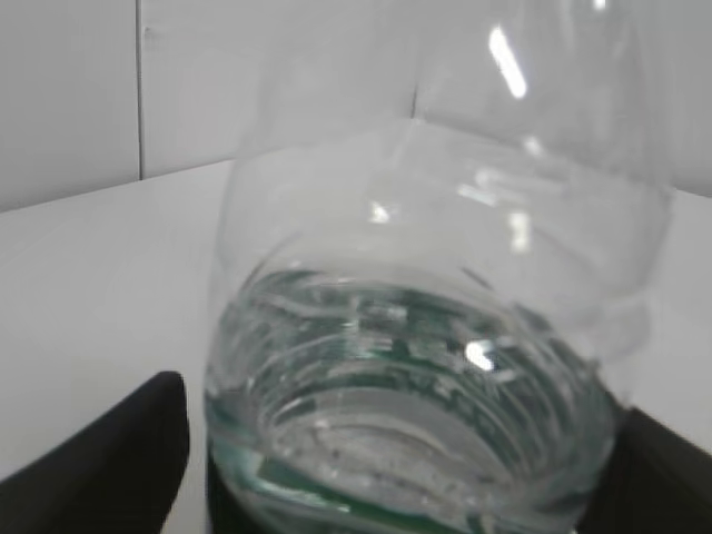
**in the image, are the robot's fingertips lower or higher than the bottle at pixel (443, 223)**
In the image, the robot's fingertips appear lower than the bottle at pixel (443, 223).

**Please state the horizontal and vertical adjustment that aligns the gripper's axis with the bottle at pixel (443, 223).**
It's 5.6cm to the right and 4.4cm down.

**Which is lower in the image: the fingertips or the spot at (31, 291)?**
The fingertips are lower in the image.

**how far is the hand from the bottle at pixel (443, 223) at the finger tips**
That's about 27.4cm.

